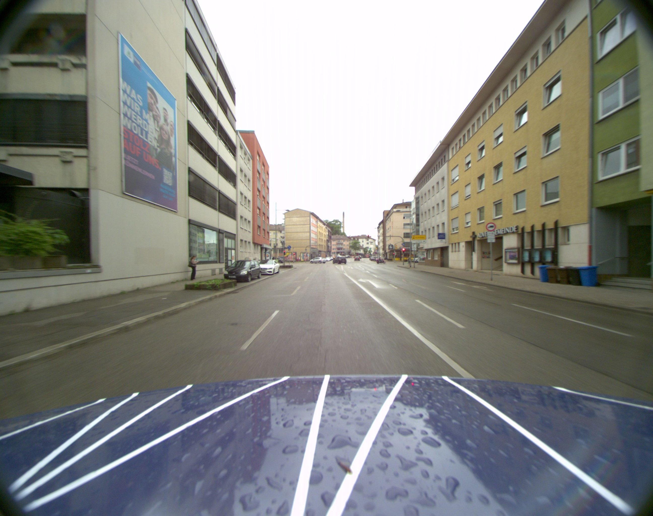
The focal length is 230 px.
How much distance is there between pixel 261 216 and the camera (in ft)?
117

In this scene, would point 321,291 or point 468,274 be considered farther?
point 468,274

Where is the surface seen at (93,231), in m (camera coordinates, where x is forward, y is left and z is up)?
(8.59, 8.80, 1.10)

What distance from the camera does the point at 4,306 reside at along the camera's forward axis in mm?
5996

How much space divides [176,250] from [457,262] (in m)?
26.8

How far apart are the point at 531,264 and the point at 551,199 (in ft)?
14.0

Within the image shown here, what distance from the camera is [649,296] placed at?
8839 mm

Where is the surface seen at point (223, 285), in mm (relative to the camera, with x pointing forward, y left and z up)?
(11590, 5287, -1248)

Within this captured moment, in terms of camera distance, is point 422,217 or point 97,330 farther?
point 422,217

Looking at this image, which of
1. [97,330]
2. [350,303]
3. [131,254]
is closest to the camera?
[97,330]

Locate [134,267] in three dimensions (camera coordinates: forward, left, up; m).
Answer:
(10.48, 8.81, -0.32)

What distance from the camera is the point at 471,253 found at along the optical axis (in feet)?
78.5

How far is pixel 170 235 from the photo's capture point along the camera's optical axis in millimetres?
13206

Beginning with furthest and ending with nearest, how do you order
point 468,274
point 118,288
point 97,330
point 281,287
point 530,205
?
point 468,274 > point 530,205 > point 281,287 > point 118,288 > point 97,330

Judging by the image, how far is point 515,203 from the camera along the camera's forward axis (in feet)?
54.0

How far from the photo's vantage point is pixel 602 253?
10.9 m

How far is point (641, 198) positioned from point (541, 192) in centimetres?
523

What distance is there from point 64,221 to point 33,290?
277cm

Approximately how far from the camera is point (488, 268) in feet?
71.2

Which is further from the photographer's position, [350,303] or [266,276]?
[266,276]

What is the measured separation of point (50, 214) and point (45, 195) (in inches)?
24.4

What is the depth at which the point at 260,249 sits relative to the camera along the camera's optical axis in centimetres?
3583

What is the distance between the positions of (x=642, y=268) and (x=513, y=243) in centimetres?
631
